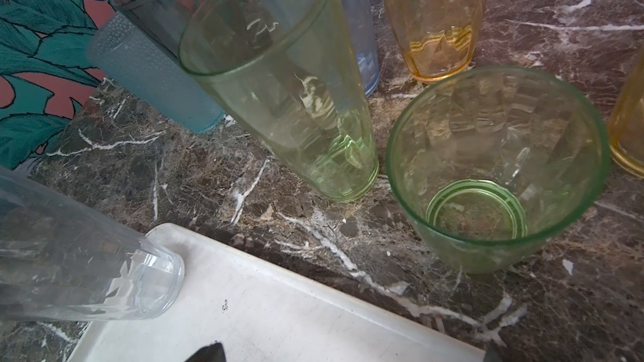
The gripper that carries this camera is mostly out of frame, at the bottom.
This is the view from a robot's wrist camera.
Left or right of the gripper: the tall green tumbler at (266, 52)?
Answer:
left
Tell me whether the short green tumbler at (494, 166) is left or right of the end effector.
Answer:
right
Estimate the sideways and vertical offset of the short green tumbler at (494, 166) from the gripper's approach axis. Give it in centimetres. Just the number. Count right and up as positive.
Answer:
(9.4, 2.7)
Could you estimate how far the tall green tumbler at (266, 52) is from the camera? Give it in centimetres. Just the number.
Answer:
10.9
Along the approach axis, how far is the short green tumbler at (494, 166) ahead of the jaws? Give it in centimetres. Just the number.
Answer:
11.0
